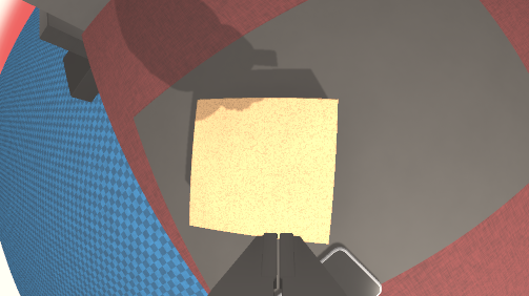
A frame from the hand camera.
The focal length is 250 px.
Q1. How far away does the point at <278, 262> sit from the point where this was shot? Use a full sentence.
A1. Relative to the camera, the point at <278, 262> sits at a depth of 10.2 inches.

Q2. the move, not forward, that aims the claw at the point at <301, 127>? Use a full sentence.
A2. The horizontal and vertical correction to target the point at <301, 127> is 0.7 inches right and 0.5 inches up.

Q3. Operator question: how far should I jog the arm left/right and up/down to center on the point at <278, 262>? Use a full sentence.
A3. Lining up the fingers on the point at <278, 262> means moving them 0.1 inches left and 5.3 inches down.

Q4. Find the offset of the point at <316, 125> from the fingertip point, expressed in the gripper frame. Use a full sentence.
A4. For the jaws to reach the point at <316, 125>, they need to travel 1.1 inches right, 0.6 inches up and 4.4 inches forward.

